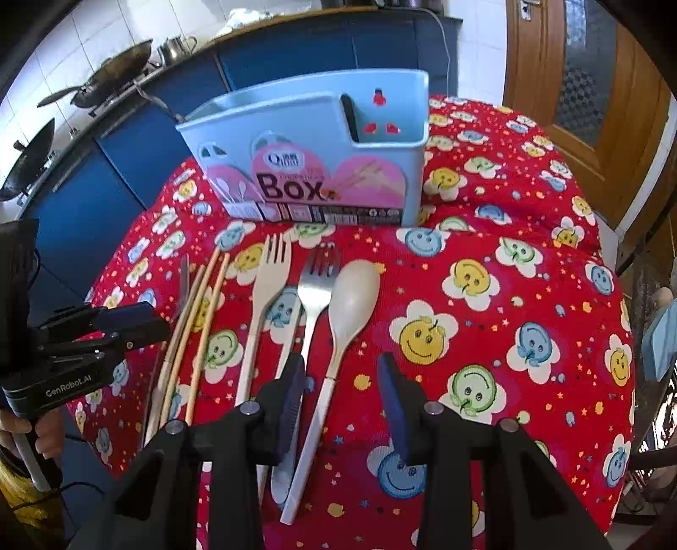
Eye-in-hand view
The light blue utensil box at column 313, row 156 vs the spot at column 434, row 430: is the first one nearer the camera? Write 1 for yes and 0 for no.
0
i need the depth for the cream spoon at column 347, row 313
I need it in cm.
Roughly 14.9 cm from the viewpoint.
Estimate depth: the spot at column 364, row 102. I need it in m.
Around 0.157 m.
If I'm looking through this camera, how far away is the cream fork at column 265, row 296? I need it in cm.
It's roughly 16.7 cm from the lens.
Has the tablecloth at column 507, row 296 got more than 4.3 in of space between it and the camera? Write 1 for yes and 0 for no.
1
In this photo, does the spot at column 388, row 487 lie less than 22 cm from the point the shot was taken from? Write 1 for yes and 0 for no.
1
